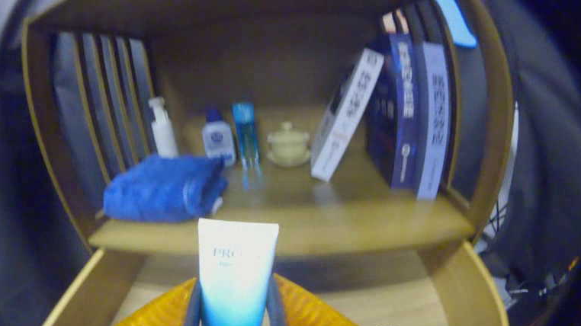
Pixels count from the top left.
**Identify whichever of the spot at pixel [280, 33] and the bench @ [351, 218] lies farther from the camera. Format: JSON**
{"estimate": "spot at pixel [280, 33]"}

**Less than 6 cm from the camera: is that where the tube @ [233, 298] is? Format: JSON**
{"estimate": false}

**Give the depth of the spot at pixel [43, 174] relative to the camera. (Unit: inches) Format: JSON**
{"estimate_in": 17.2}

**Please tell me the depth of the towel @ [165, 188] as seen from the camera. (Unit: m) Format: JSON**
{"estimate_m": 0.294}

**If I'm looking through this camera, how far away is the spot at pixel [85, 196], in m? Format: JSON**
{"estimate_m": 0.259}

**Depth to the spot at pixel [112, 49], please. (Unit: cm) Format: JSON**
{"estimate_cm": 32.2}

